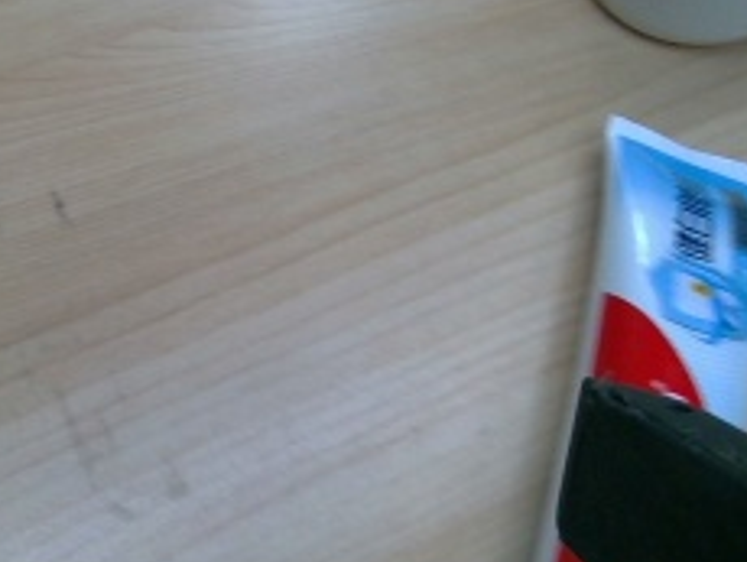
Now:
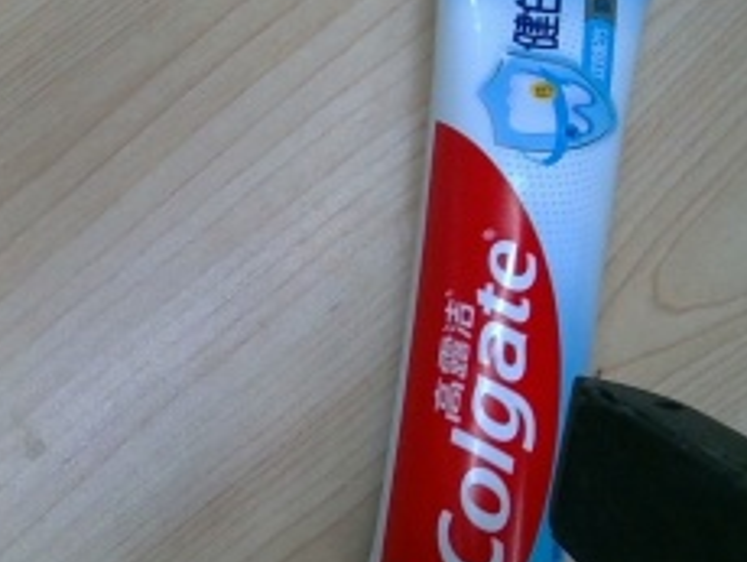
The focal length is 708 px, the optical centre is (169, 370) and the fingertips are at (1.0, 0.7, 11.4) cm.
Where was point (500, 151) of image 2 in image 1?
[665, 323]
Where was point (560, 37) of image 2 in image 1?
[713, 255]
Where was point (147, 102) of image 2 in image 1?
[338, 224]
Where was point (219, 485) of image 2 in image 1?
out of view
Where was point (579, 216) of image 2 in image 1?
[737, 392]
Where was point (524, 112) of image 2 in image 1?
[686, 299]
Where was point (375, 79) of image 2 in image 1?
[537, 257]
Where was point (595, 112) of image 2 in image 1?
[744, 315]
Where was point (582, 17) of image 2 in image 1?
[729, 246]
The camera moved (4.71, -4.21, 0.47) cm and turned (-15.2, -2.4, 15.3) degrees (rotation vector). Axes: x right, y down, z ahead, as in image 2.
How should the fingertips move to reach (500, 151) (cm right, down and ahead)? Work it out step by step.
In image 1: (665, 323)
Lens distortion: small
Without the rotation = (665, 323) rotated by (15.2, 2.4, -15.3) degrees = (694, -30)
Disparity in x = 694 - 500 = 194 px
Pixels from centre = 694 - 169 = 525 px
Depth = (focal length * move right - pixels from centre * move ahead) / disparity = (708 * 4.71 - 525 * 0.47) / 194 = (3334.68 - 246.75) / 194 = 3087.93 / 194 = 15.9 cm
Right of the camera = (x - centre x) * depth / focal length = (500 - 169) * 15.9 / 708 = 7.4 cm
Down from the camera = (y - centre y) * depth / focal length = (151 - 370) * 15.9 / 708 = -4.9 cm
From the fingertips = (right, down, depth) - fingertips = (7.4, -4.9, 15.9) - (1.0, 0.7, 11.4) = (6.4, -5.6, 4.5) cm
Between the fingers? no
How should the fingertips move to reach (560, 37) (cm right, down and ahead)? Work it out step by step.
In image 1: (713, 255)
Lens distortion: small
Without the rotation = (713, 255) rotated by (15.2, 2.4, -15.3) degrees = (745, -131)
Disparity in x = 745 - 560 = 185 px
Pixels from centre = 745 - 169 = 576 px
Depth = (focal length * move right - pixels from centre * move ahead) / disparity = (708 * 4.71 - 576 * 0.47) / 185 = (3334.68 - 270.72) / 185 = 3063.96 / 185 = 16.6 cm
Right of the camera: about 9.3 cm
Down from the camera: about -7.9 cm
From the fingertips = (right, down, depth) - fingertips = (9.3, -7.9, 16.6) - (1.0, 0.7, 11.4) = (8.3, -8.6, 5.2) cm
Between the fingers? no
